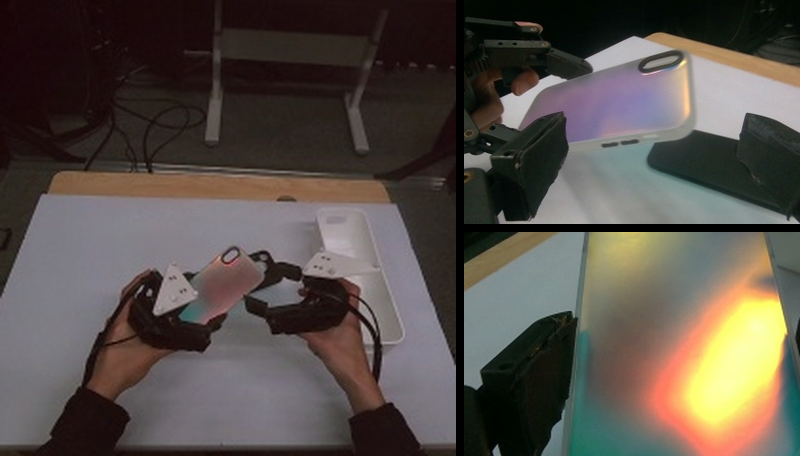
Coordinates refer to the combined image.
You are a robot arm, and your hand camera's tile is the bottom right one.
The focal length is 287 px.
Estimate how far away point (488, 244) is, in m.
1.598
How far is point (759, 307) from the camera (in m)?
0.089
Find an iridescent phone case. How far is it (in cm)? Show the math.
Location: (682, 326)
Endpoints: (579, 320), (784, 320)
Span in the image = 784 - 579 = 205 px
True span ≈ 6.2 cm
Depth = focal length * true span / span in the image = 287 * 6.2 / 205 = 8.7 cm
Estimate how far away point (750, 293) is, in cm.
9.1
